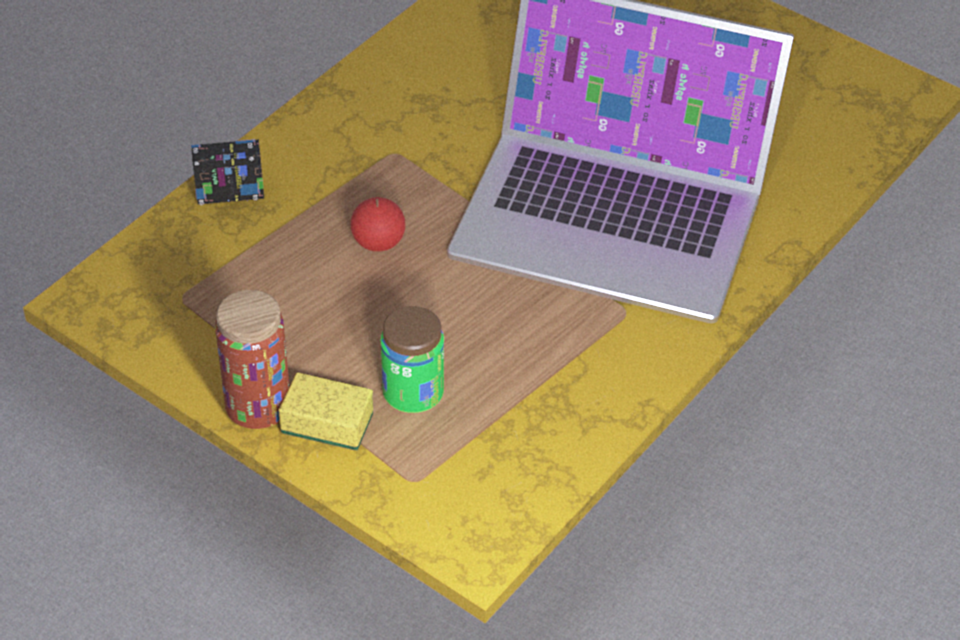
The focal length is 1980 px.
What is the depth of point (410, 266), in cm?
229.4
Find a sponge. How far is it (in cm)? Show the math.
Pixel: (326, 411)
Opposite edges: (283, 401), (369, 421)
Span in the image = √((369 − 283)² + (421 − 401)²) = 88 px
Actual span ≈ 9.4 cm
Distance from the camera = focal length × actual span / span in the image = 1980 × 9.4 / 88 = 211.5 cm
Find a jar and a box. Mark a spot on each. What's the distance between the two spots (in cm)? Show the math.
Jar: pixel (412, 359), depth ≈ 207.8 cm
Box: pixel (227, 171), depth ≈ 232.9 cm
Difference in the image plane ≈ 31.2 cm
Depth difference = 232.9 − 207.8 = 25.1 cm
Total distance = √(difference in the image plane² + depth difference²) = √(31.2² + 25.1²) = 40.0 cm
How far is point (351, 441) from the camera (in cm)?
209.8
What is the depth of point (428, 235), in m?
2.329
